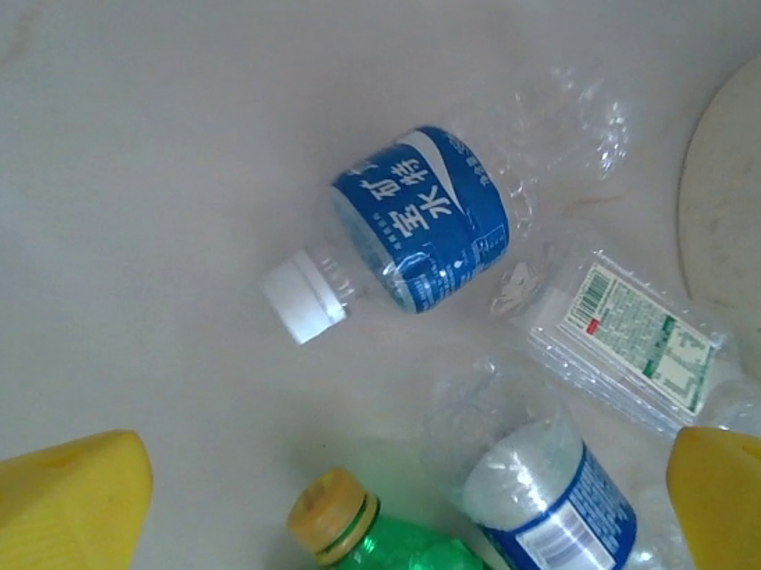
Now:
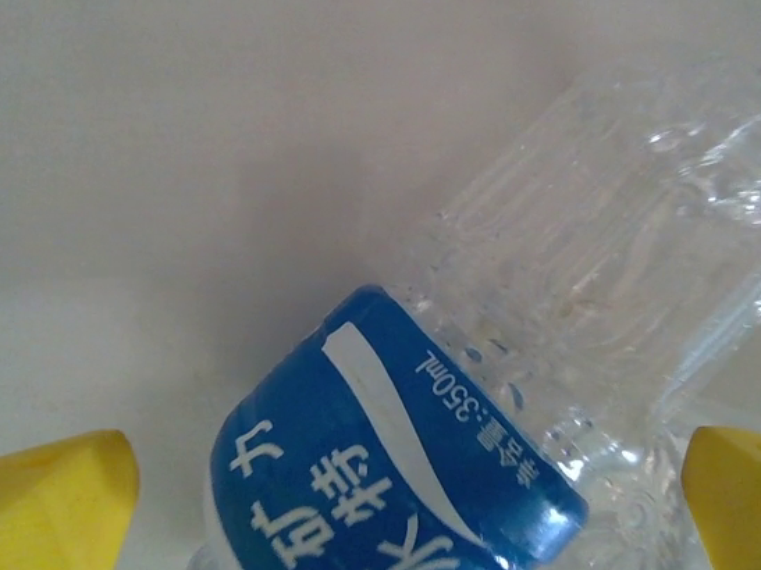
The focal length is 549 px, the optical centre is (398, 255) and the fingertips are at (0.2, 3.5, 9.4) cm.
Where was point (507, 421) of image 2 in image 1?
[478, 159]
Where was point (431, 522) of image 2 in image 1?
[442, 190]
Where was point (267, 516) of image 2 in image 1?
[369, 183]
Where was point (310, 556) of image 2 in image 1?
[388, 196]
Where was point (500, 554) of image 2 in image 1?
[468, 214]
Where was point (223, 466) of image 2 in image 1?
[345, 176]
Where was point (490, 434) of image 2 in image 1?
[471, 161]
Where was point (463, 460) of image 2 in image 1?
[458, 166]
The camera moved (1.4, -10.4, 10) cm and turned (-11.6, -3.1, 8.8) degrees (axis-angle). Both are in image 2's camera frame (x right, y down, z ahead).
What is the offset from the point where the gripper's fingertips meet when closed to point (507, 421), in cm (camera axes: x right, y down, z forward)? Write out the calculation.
In image 1: (478, 159)
Lens distortion: small
Without the rotation = (478, 159) rotated by (11.6, 3.1, -8.8) degrees = (489, 23)
Shift in y = 23 - 421 = -398 px
Pixels from centre = 23 - 255 = -232 px
Depth = (focal length · move down - pixels from centre · move ahead) / shift = (549 · (-10.4) - (-232) · 10) / (-398) = (-5709.6 - (-2320)) / (-398) = -3389.6 / (-398) = 8.5 cm
Right of the camera = (x - centre x) · depth / focal length = (507 - 398) · 8.5 / 549 = 1.7 cm
Down from the camera = (y - centre y) · depth / focal length = (421 - 255) · 8.5 / 549 = 2.6 cm
From the fingertips = (right, down, depth) - fingertips = (1.7, 2.6, 8.5) - (0.2, 3.5, 9.4) = (1.5, -0.9, -0.9) cm
Would the fingertips close on that exact spot? maybe
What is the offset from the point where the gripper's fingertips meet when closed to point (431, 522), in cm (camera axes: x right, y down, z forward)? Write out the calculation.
In image 1: (442, 190)
Lens distortion: small
Without the rotation = (442, 190) rotated by (11.6, 3.1, -8.8) degrees = (455, 64)
Shift in y = 64 - 522 = -458 px
Pixels from centre = 64 - 255 = -191 px
Depth = (focal length · move down - pixels from centre · move ahead) / shift = (549 · (-10.4) - (-191) · 10) / (-458) = (-5709.6 - (-1910)) / (-458) = -3799.6 / (-458) = 8.3 cm
Right of the camera = (x - centre x) · depth / focal length = (431 - 398) · 8.3 / 549 = 0.5 cm
Down from the camera = (y - centre y) · depth / focal length = (522 - 255) · 8.3 / 549 = 4.0 cm
From the fingertips = (right, down, depth) - fingertips = (0.5, 4.0, 8.3) - (0.2, 3.5, 9.4) = (0.3, 0.5, -1.1) cm
Would the fingertips close on that exact spot? yes
